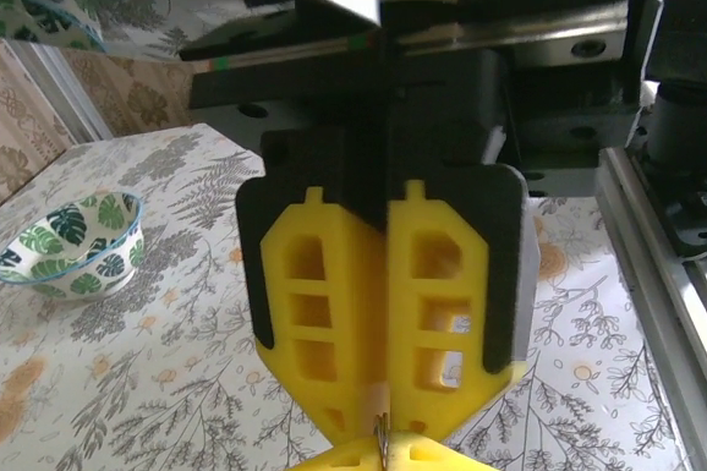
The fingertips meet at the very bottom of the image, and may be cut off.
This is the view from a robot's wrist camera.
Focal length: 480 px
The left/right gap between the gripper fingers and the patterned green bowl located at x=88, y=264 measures 8.9 inches left.
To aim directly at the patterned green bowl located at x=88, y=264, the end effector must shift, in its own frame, down.
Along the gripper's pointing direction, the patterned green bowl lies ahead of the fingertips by 10.4 inches.
